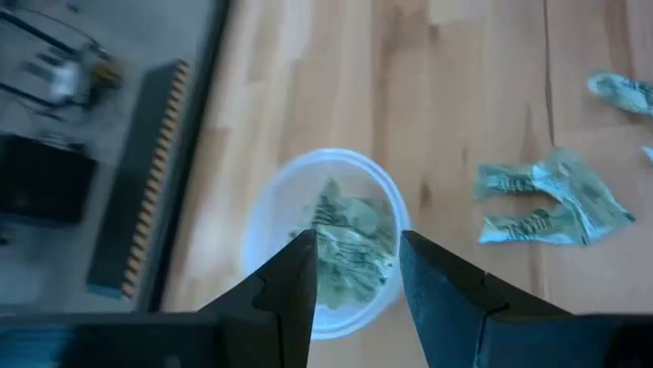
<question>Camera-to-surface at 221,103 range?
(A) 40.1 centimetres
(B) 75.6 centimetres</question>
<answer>(A)</answer>
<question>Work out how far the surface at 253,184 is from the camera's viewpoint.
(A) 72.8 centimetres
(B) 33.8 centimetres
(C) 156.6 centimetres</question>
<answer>(B)</answer>
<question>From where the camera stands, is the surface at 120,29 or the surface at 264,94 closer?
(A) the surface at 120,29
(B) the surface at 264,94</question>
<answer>(B)</answer>
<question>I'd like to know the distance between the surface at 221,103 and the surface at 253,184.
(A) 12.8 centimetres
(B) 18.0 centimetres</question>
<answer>(A)</answer>
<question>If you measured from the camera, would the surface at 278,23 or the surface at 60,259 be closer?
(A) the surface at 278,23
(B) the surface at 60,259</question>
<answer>(A)</answer>
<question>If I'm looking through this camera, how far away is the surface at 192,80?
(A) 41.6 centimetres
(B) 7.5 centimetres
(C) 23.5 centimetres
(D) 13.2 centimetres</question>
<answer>(A)</answer>
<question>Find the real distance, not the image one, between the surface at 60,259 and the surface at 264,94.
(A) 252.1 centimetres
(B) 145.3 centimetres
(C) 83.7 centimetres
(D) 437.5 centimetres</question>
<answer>(A)</answer>
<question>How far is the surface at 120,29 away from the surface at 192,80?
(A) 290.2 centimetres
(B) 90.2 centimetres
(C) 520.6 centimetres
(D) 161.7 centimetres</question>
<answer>(A)</answer>
